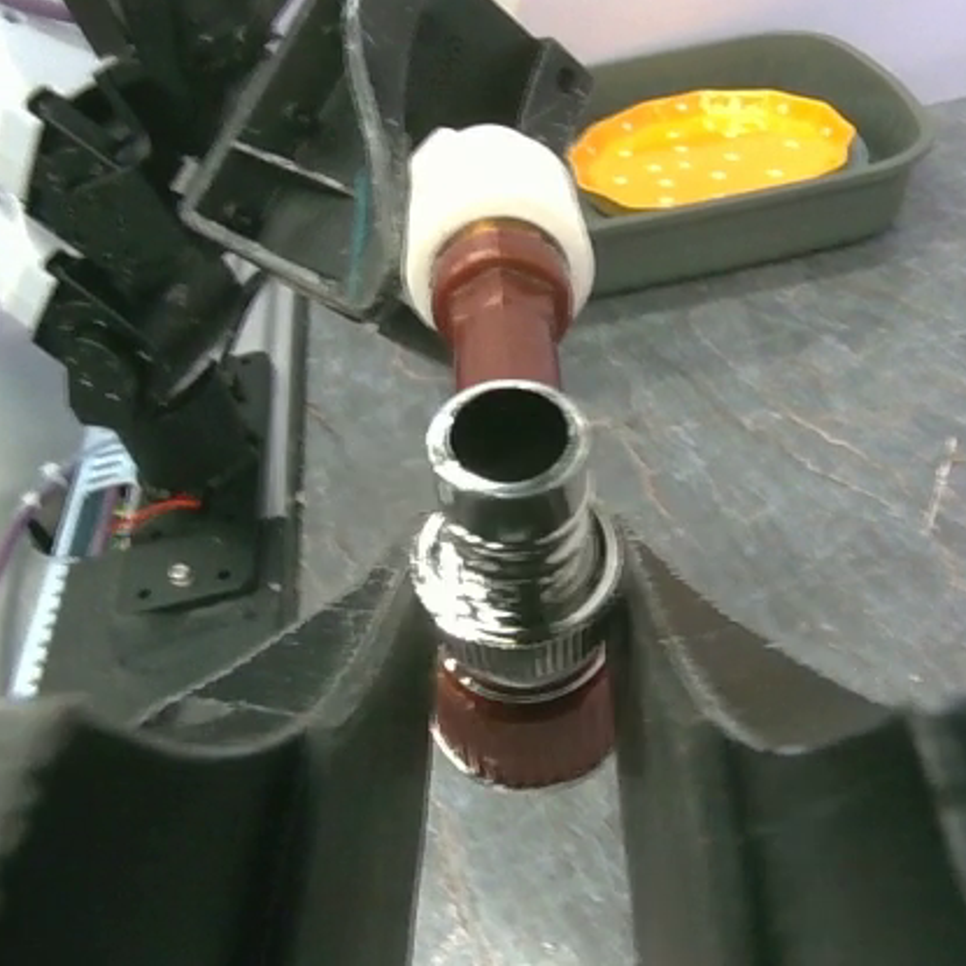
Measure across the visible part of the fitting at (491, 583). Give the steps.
Actual size ≈ 2.5 cm
Edge pixels: (415, 583), (620, 583)
Size in the image = 620 - 415 = 205 px
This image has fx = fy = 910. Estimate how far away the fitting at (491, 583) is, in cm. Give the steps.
Depth = focal length · actual size / size in the image = 910 · 2.5 / 205 = 11.1 cm
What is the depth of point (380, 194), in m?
0.193
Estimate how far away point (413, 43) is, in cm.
24.9
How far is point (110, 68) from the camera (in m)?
0.317
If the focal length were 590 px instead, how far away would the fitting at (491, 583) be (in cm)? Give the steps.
Depth = focal length · actual size / size in the image = 590 · 2.5 / 205 = 7.2 cm
